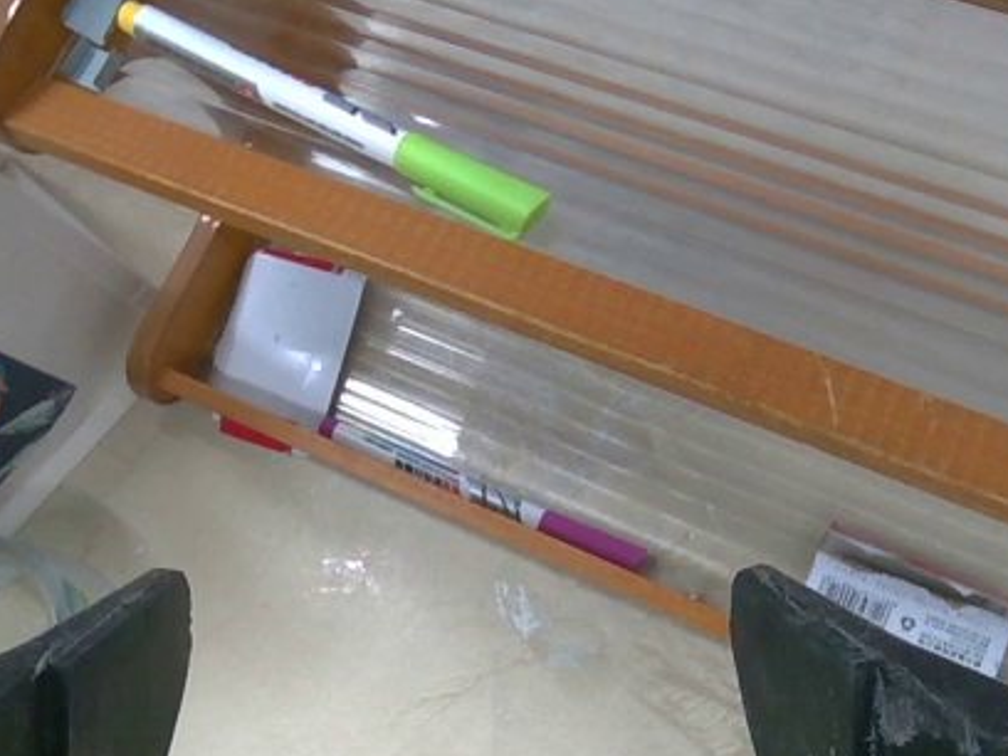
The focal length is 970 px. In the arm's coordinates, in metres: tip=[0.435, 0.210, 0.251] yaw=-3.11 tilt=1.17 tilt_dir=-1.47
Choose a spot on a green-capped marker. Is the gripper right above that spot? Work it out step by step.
Green-capped marker: pixel (379, 137)
Where the gripper would land: (565, 686)
Error right in the image ~ -0.032 m
Error up in the image ~ 0.130 m
Image right, in the arm's axes = (cos(yaw), sin(yaw)) = (cos(-3.11), sin(-3.11)) = (-1.000, -0.032)
Image up, in the arm's axes = (-sin(yaw), cos(yaw)) = (0.032, -1.000)
Move = error right * image right + error up * image up = -0.032 * (-1.000, -0.032) + 0.130 * (0.032, -1.000) = (0.036, -0.129) m
New position = tip + move = (0.435, 0.210) + (0.036, -0.129) = (0.471, 0.081) m
Length of the move = sqrt(0.036**2 + (-0.129)**2) = 0.134 m
Lined up (within 0.02 m)? 0.134 >= 0.02, so no
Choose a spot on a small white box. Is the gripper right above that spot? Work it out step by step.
Small white box: pixel (290, 332)
Where the gripper would land: (565, 686)
Error right in the image ~ -0.108 m
Error up in the image ~ 0.146 m
Image right, in the arm's axes = (cos(yaw), sin(yaw)) = (cos(-3.11), sin(-3.11)) = (-1.000, -0.032)
Image up, in the arm's axes = (-sin(yaw), cos(yaw)) = (0.032, -1.000)
Move = error right * image right + error up * image up = -0.108 * (-1.000, -0.032) + 0.146 * (0.032, -1.000) = (0.113, -0.143) m
New position = tip + move = (0.435, 0.210) + (0.113, -0.143) = (0.548, 0.067) m
Length of the move = sqrt(0.113**2 + (-0.143)**2) = 0.182 m
Lined up (within 0.02 m)? 0.182 >= 0.02, so no
